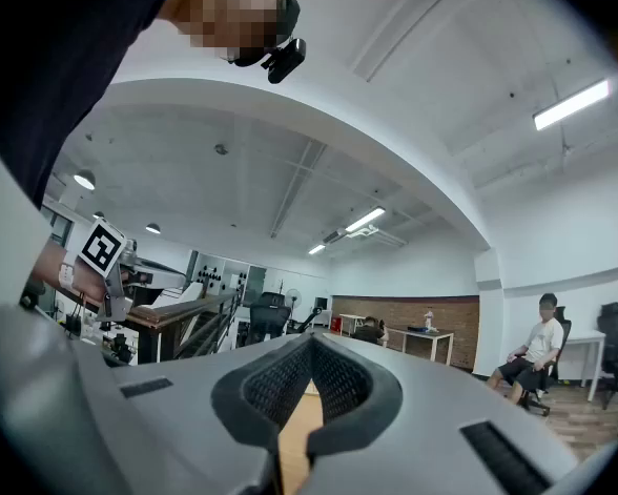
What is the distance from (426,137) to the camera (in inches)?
55.01

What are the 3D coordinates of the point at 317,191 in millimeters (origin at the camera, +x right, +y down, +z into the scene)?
(186, -1199, 3315)

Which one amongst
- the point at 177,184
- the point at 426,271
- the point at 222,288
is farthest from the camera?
the point at 222,288

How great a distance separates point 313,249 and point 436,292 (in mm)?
3793

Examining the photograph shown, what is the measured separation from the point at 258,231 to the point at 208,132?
4.13 m

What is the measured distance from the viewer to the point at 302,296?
6.03 metres

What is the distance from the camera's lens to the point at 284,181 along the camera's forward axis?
3244 millimetres

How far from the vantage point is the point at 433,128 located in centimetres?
148.5

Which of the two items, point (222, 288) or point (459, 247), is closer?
point (459, 247)

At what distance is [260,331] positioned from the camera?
1781 millimetres

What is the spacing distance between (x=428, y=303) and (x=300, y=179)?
373.7 cm

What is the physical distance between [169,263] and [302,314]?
5.42 metres

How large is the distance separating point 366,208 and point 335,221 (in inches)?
40.80

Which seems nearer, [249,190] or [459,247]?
[459,247]

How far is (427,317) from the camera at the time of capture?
2.39 m

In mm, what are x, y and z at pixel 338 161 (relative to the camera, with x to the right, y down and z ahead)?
(490, -1450, 2462)

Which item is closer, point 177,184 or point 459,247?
point 459,247

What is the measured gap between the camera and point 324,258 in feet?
21.85

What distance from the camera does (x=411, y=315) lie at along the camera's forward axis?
3.02 metres

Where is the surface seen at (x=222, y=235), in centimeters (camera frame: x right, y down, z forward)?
(-325.6, -45.4, 558.7)

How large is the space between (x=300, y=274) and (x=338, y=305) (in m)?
1.93

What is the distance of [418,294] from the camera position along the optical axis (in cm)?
297.4

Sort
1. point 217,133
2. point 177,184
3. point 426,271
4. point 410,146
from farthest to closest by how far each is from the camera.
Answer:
point 177,184, point 426,271, point 217,133, point 410,146
